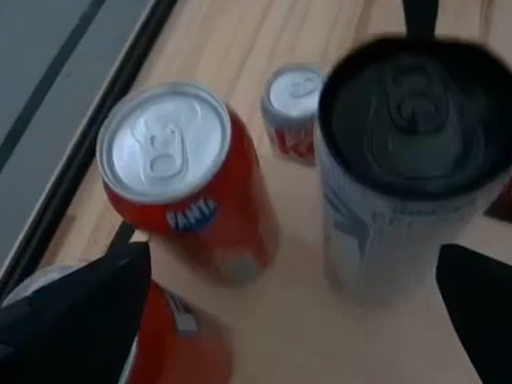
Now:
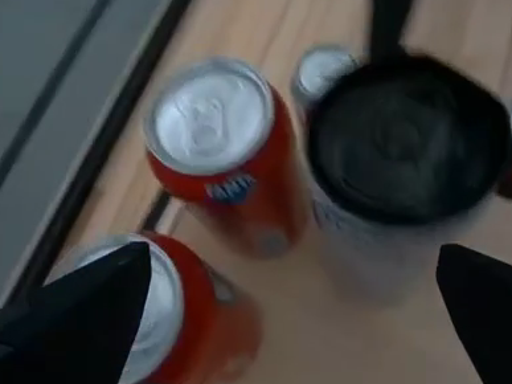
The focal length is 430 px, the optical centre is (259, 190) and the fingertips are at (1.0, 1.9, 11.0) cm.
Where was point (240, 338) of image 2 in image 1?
[208, 371]
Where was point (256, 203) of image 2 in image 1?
[221, 228]
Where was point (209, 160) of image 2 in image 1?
[168, 188]
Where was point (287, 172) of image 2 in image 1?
[253, 196]
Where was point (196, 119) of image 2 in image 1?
[153, 146]
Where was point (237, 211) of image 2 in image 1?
[201, 238]
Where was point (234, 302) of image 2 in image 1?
[200, 332]
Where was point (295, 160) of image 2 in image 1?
[260, 184]
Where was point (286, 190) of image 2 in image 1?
[253, 213]
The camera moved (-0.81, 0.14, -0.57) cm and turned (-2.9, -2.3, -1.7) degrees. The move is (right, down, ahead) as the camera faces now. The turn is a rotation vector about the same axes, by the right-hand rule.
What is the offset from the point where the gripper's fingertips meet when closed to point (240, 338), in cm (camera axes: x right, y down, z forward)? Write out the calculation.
In image 1: (208, 371)
Lens distortion: small
With the camera's turn undone = (208, 371) rotated by (2.9, 2.3, 1.7) degrees = (221, 344)
Disparity in x = 221 - 240 = -19 px
Pixels from centre = 221 - 259 = -38 px
Depth = (focal length * move right - pixels from centre * move ahead) / disparity = (430 * (-0.81) - (-38) * (-0.57)) / (-19) = (-348.3 - 21.66) / (-19) = -369.96 / (-19) = 19.5 cm
Right of the camera = (x - centre x) * depth / focal length = (240 - 259) * 19.5 / 430 = -0.9 cm
Down from the camera = (y - centre y) * depth / focal length = (338 - 190) * 19.5 / 430 = 6.7 cm
From the fingertips = (right, down, depth) - fingertips = (-0.9, 6.7, 19.5) - (1.0, 1.9, 11.0) = (-1.9, 4.8, 8.5) cm
Would the fingertips close on that exact spot? no
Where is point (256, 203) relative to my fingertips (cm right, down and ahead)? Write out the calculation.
In image 1: (221, 228)
Lens distortion: small
With the camera's turn undone = (221, 228) rotated by (2.9, 2.3, 1.7) degrees = (238, 205)
Disparity in x = 238 - 256 = -18 px
Pixels from centre = 238 - 259 = -21 px
Depth = (focal length * move right - pixels from centre * move ahead) / disparity = (430 * (-0.81) - (-21) * (-0.57)) / (-18) = (-348.3 - 11.97) / (-18) = -360.27 / (-18) = 20.0 cm
Right of the camera = (x - centre x) * depth / focal length = (256 - 259) * 20.0 / 430 = -0.1 cm
Down from the camera = (y - centre y) * depth / focal length = (203 - 190) * 20.0 / 430 = 0.6 cm
From the fingertips = (right, down, depth) - fingertips = (-0.1, 0.6, 20.0) - (1.0, 1.9, 11.0) = (-1.1, -1.3, 9.0) cm
Would the fingertips close on that exact spot? no
